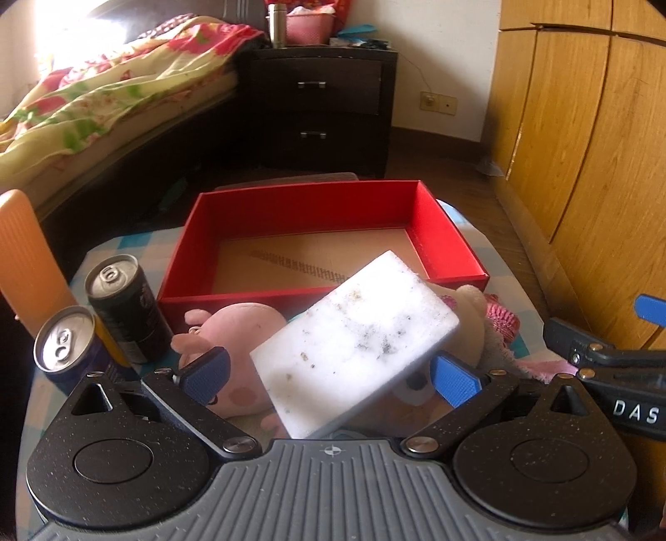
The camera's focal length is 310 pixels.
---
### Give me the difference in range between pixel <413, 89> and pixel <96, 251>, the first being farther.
~79.3 cm.

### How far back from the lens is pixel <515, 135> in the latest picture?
~86.2 cm.

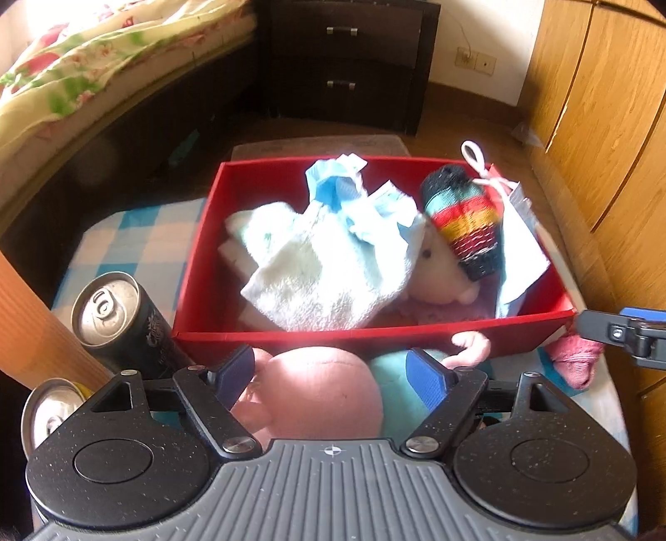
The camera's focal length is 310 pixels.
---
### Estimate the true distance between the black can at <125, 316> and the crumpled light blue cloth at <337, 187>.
~16.8 cm.

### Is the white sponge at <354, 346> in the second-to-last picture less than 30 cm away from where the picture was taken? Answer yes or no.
Yes.

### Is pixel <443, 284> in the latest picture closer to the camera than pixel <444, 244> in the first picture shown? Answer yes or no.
Yes.

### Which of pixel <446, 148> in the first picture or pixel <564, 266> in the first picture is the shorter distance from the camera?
Pixel <564, 266> in the first picture.

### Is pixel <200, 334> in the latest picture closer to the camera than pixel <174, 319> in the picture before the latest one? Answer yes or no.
Yes.

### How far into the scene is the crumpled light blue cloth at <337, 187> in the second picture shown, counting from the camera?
~22.2 cm.

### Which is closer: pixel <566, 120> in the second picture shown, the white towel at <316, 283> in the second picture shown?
The white towel at <316, 283> in the second picture shown.

